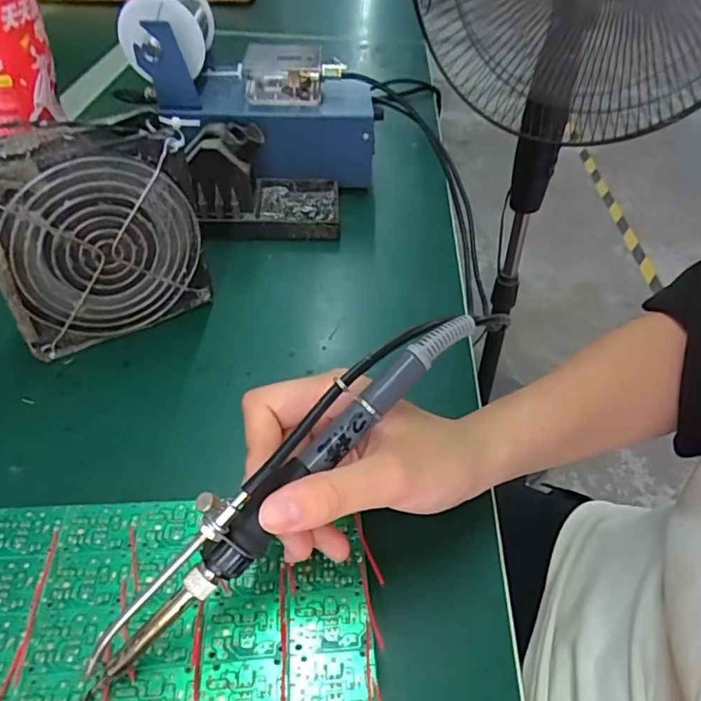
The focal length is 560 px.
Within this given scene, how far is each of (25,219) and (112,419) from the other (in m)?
0.115

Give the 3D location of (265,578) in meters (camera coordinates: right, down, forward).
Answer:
(-0.038, 0.102, 0.244)

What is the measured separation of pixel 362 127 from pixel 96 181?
0.815 ft

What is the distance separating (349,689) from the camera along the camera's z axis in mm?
210

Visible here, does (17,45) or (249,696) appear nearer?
(249,696)

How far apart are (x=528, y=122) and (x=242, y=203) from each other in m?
0.419

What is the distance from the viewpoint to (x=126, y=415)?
0.327 metres

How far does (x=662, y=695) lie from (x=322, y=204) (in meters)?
0.422

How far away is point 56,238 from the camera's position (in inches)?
12.52

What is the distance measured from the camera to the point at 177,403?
1.116 ft

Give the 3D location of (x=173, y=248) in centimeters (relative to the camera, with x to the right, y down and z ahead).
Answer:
(-11.3, -6.4, 36.4)

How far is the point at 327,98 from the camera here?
504 mm

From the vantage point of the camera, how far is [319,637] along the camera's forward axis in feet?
0.738

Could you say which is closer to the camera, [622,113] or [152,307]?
[152,307]

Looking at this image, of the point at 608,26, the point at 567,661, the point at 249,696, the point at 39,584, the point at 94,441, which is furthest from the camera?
the point at 608,26

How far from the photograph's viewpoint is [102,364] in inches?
14.14

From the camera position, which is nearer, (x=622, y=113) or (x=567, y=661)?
(x=567, y=661)

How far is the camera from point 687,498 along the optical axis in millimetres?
325

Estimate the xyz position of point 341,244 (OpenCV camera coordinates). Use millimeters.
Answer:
(-7, -87, 470)

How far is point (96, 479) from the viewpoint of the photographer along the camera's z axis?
29.5cm

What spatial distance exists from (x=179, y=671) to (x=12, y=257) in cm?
23.3

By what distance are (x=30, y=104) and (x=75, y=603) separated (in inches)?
12.59

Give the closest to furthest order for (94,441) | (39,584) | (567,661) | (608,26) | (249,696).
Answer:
(249,696), (39,584), (94,441), (567,661), (608,26)
